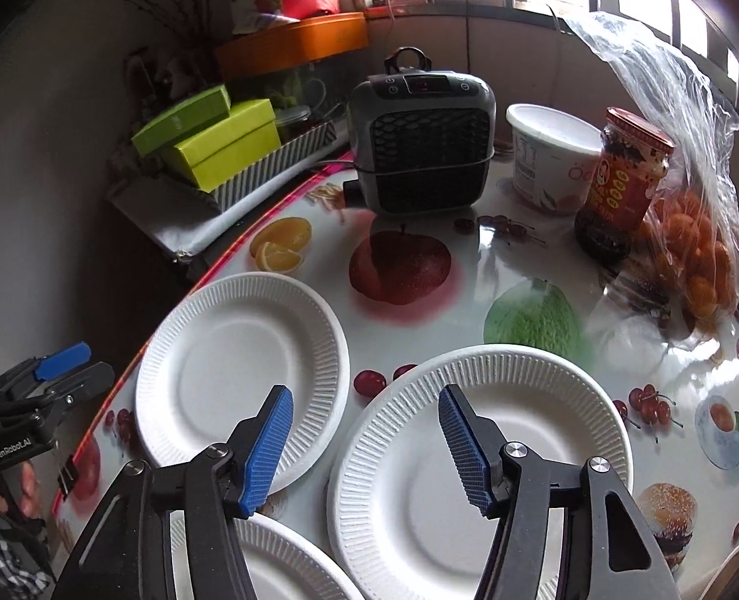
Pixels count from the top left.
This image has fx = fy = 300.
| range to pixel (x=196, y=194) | 36.7 centimeters. |
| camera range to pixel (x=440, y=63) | 40.0 centimeters. |
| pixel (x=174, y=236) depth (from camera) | 35.0 centimeters. |
